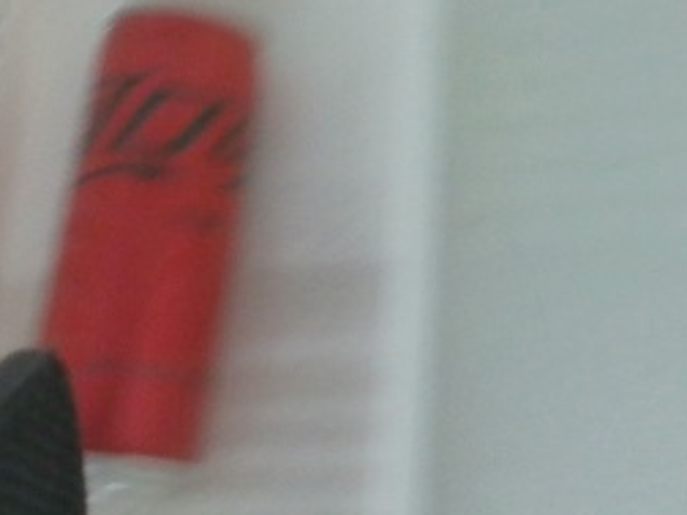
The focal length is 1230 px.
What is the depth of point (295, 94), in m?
0.426
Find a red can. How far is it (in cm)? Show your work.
Location: (151, 235)
Endpoints: (110, 454), (186, 11)
Apparent size = sqrt((186 - 110)^2 + (454 - 11)^2) = 449 px
Actual size ≈ 13.5 cm
Distance = focal length * actual size / apparent size = 1230 * 13.5 / 449 = 37.0 cm
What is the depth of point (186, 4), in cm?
44.1
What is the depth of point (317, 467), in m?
0.383
